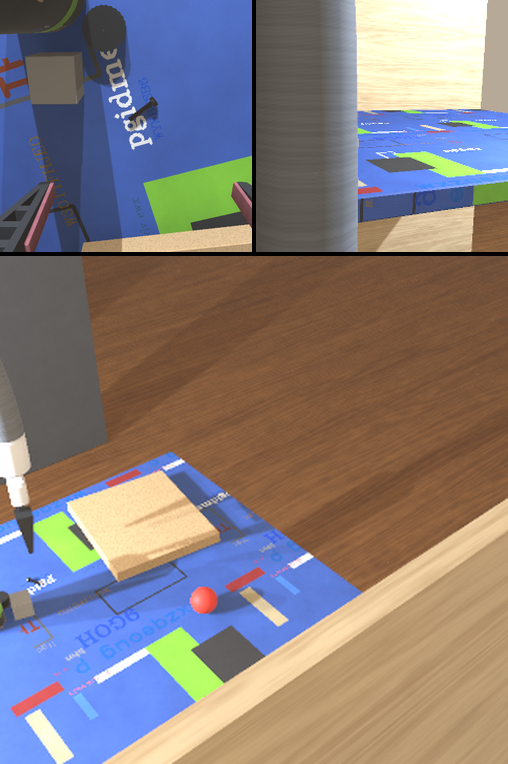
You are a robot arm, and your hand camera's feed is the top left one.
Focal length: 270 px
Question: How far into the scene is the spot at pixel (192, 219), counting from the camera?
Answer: Roughly 24.0cm

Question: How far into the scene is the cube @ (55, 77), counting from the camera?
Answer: Roughly 16.8cm

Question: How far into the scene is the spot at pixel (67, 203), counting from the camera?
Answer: Roughly 23.6cm

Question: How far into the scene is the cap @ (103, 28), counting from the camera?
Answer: Roughly 17.4cm

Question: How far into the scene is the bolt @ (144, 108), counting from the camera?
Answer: Roughly 20.0cm

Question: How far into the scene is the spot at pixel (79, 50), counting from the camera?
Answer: Roughly 19.2cm

